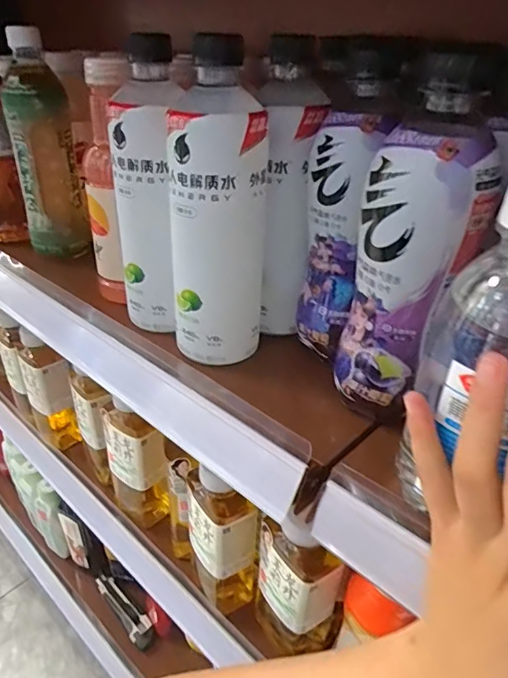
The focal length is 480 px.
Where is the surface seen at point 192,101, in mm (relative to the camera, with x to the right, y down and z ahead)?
(-37, -142, 295)

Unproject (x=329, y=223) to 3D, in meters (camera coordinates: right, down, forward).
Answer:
(0.049, -0.074, 0.319)

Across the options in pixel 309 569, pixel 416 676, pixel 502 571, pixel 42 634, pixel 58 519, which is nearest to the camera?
pixel 502 571

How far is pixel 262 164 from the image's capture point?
1.033 ft

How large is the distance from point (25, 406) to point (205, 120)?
638 millimetres

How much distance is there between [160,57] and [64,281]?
29.3cm

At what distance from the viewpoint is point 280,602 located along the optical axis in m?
0.434

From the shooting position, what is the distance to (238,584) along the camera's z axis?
513 mm

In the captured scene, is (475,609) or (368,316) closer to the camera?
(475,609)

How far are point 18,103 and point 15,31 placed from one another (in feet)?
0.204

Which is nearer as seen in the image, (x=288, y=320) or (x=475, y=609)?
(x=475, y=609)

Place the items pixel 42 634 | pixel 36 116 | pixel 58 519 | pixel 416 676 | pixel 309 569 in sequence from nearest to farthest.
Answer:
pixel 416 676 → pixel 309 569 → pixel 36 116 → pixel 58 519 → pixel 42 634

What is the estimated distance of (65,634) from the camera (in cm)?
99.0

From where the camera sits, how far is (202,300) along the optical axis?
35.3 cm

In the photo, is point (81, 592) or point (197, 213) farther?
point (81, 592)

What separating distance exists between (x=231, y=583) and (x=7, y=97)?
1.824 feet

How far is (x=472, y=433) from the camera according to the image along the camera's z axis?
0.606 feet

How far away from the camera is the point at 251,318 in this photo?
37.3 cm

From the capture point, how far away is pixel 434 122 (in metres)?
0.255

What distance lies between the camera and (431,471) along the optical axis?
8.64 inches

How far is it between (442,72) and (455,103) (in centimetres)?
1.7

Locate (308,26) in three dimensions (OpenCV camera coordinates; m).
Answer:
(0.067, -0.386, 0.616)

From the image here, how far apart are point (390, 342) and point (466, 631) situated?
0.146 m
